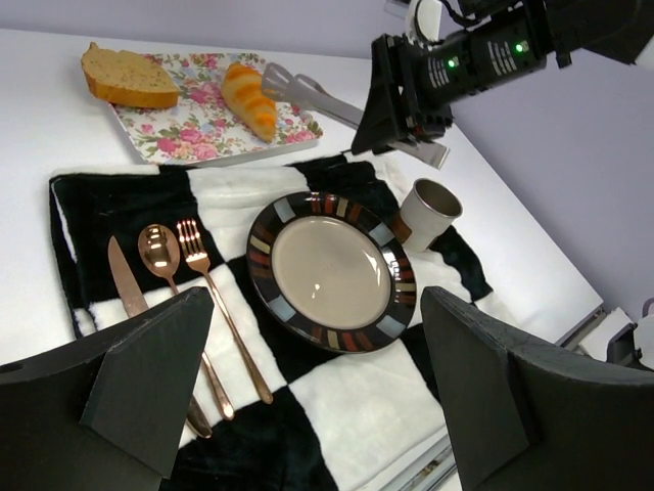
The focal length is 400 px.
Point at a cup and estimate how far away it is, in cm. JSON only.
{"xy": [430, 209], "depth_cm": 52.0}
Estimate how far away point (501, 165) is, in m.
0.865
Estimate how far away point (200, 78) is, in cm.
61.7
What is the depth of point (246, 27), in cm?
69.8
